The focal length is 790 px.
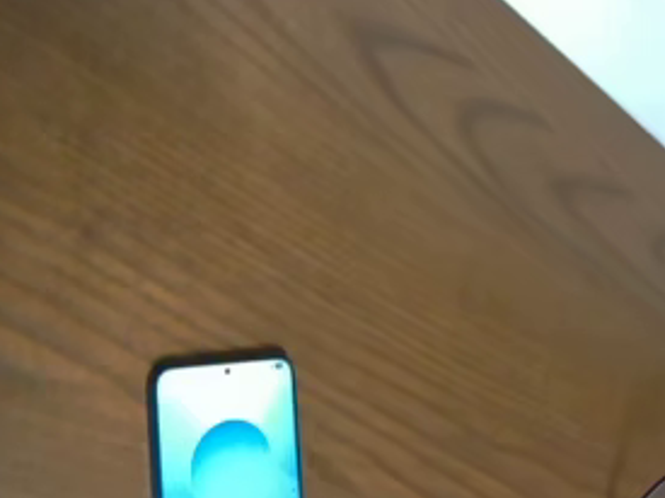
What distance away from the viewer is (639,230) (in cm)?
62.6

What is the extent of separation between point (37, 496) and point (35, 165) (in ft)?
0.447

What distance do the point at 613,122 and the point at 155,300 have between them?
419 mm

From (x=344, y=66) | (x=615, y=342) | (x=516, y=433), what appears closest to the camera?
(x=344, y=66)

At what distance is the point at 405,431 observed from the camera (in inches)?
17.42

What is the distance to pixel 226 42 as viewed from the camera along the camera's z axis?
0.402m

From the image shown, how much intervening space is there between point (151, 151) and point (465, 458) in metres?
0.257

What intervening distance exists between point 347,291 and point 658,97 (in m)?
0.337

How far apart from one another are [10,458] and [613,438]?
42.1cm

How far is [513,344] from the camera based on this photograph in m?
0.511

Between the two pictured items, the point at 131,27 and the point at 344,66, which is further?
the point at 344,66

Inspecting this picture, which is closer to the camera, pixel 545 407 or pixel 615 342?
pixel 545 407

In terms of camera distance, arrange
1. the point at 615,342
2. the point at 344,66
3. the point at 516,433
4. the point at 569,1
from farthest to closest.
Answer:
the point at 615,342 > the point at 569,1 > the point at 516,433 > the point at 344,66

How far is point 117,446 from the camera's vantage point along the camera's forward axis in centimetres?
34.1

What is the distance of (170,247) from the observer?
1.209 ft

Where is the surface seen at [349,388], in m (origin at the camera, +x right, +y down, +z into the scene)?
(0.009, 0.075, 0.422)

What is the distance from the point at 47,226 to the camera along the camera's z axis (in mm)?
335

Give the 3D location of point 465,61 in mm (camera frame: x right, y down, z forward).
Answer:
(88, -123, 516)

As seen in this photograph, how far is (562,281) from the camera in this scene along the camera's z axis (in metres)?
0.552

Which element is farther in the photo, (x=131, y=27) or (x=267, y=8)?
(x=267, y=8)

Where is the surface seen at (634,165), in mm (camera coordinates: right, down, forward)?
(247, -68, 633)

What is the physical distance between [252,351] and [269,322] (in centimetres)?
1.8

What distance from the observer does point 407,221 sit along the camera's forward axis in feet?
1.528
